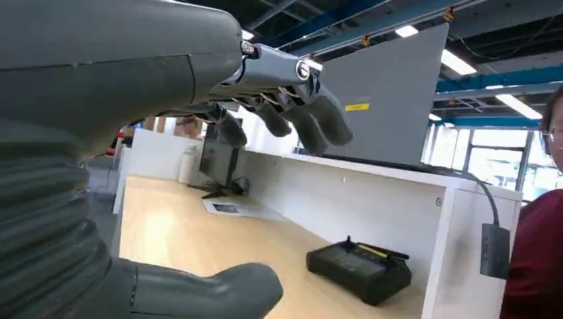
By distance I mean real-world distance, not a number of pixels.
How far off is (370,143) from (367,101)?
0.10 m

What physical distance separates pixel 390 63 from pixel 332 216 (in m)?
0.51

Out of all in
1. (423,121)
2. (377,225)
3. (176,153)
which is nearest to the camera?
(423,121)

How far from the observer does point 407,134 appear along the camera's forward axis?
503mm

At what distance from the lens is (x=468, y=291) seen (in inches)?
18.26

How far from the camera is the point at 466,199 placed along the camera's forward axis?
16.93 inches

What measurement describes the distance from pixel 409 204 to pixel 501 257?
295 mm

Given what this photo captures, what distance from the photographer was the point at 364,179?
31.97 inches

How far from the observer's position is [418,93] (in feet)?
1.64

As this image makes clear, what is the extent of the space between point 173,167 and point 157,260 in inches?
39.94

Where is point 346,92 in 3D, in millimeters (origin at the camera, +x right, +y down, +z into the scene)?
(145, -162, 675)

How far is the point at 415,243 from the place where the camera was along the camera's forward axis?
0.64 metres

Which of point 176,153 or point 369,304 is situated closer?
point 369,304

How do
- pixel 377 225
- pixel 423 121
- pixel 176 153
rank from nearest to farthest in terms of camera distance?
pixel 423 121
pixel 377 225
pixel 176 153

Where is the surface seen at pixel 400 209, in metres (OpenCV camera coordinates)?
(0.278, 0.119, 0.693)

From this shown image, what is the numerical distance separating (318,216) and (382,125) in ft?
1.61

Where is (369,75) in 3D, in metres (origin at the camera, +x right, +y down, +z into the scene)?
(0.182, -0.186, 0.618)

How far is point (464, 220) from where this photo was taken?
0.43 meters

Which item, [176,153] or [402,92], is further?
[176,153]

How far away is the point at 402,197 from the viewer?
693 mm

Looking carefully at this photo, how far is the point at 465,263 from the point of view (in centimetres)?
44.8

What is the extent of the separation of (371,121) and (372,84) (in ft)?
0.28

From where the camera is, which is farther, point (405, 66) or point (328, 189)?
point (328, 189)
